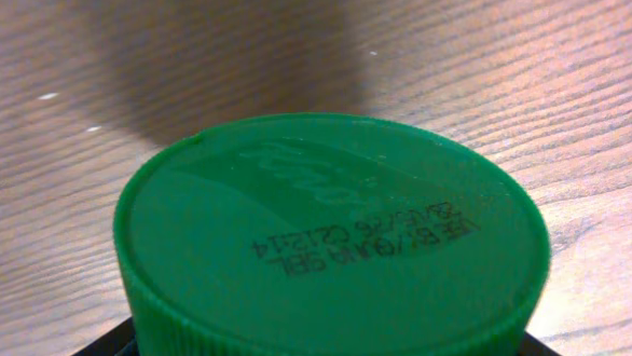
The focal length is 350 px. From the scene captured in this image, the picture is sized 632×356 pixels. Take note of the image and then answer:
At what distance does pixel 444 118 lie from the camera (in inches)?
5.35

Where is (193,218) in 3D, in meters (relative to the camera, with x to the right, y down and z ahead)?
(-0.023, 0.008, 0.065)

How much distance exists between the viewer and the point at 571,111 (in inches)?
5.45

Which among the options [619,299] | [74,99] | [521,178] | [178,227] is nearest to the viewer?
[178,227]

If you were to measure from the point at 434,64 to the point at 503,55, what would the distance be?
26mm

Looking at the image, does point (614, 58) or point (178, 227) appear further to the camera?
point (614, 58)

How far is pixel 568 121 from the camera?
0.139 m

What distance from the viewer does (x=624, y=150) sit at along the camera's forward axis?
14.5 cm

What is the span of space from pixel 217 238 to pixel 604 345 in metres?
0.220

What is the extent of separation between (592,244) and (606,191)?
26 millimetres

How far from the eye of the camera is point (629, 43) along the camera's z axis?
0.429 feet

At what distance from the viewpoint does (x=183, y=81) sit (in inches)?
4.91

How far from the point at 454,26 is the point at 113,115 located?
0.127 meters

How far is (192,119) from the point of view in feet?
0.424

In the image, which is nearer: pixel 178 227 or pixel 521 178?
pixel 178 227

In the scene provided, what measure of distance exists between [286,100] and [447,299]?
9.6 centimetres

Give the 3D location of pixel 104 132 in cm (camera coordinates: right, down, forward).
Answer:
(-7.9, -1.7, 12.9)

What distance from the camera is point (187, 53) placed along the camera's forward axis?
0.122 meters

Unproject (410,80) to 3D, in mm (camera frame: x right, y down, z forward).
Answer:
(35, -36, 130)

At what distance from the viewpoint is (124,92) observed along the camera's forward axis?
0.408ft

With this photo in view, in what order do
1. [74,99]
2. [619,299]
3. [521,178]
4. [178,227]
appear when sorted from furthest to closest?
1. [619,299]
2. [521,178]
3. [74,99]
4. [178,227]

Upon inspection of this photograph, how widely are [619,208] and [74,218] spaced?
232 millimetres

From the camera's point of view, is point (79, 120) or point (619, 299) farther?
point (619, 299)
